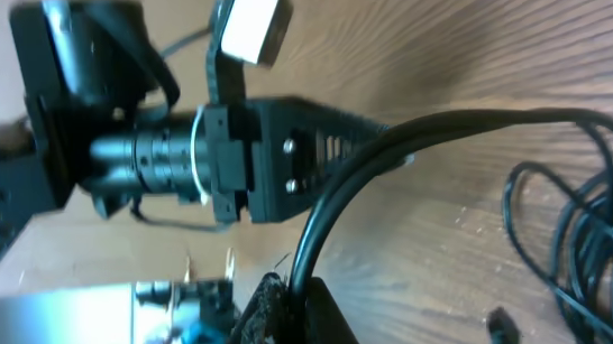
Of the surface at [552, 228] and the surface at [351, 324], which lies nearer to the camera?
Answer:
surface at [552, 228]
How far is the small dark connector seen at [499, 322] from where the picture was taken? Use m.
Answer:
0.252
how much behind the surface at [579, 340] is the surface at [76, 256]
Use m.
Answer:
0.534
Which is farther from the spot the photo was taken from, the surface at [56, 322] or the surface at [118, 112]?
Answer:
surface at [56, 322]
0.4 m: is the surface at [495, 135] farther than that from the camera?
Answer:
no
